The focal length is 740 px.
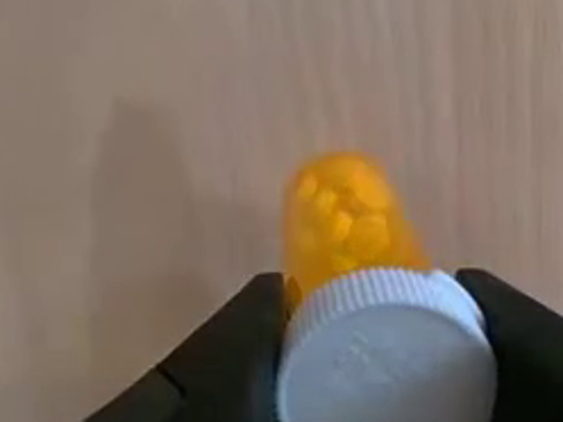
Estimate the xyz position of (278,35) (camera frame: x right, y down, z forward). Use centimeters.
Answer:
(-0.1, -3.6, 15.0)

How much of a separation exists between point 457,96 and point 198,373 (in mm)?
103

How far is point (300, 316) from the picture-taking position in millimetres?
86

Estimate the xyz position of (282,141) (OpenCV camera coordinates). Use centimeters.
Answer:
(0.0, -1.5, 15.6)

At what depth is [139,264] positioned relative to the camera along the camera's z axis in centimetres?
16.2

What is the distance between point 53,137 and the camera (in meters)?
0.153

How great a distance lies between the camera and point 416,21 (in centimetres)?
15.1

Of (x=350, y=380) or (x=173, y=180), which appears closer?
(x=350, y=380)

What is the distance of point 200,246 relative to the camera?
0.162 meters

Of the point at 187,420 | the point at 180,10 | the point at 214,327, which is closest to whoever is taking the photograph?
the point at 187,420

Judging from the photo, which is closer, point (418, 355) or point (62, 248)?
point (418, 355)

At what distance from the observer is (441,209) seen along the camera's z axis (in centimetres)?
16.4

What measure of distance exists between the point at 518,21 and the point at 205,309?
93mm

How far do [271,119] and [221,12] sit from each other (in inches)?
0.95

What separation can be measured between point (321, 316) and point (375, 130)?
0.270 feet

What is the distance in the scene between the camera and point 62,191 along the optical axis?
15.5 centimetres

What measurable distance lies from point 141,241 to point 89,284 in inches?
0.59

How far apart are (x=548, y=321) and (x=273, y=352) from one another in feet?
0.106

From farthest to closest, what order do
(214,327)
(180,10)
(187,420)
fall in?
(180,10) → (214,327) → (187,420)

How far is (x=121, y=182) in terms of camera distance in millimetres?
156

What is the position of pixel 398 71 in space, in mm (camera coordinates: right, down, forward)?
(25, -30, 154)

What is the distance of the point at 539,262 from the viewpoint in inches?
6.67

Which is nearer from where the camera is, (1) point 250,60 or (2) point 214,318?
(2) point 214,318
